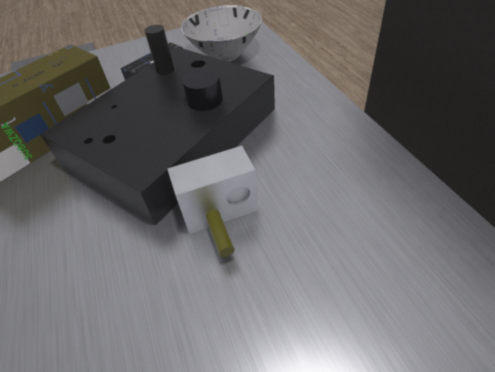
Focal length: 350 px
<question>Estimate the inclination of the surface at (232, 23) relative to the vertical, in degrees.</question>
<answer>37 degrees</answer>
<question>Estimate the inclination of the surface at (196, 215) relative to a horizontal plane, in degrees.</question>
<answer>90 degrees</answer>
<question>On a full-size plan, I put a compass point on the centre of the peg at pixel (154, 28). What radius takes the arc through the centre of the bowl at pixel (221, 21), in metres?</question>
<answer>0.13 metres</answer>
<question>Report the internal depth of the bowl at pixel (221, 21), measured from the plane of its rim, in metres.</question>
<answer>0.04 metres</answer>
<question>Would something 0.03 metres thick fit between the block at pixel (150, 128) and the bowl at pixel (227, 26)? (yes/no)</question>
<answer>No</answer>
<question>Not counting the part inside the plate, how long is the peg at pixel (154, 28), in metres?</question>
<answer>0.05 metres</answer>
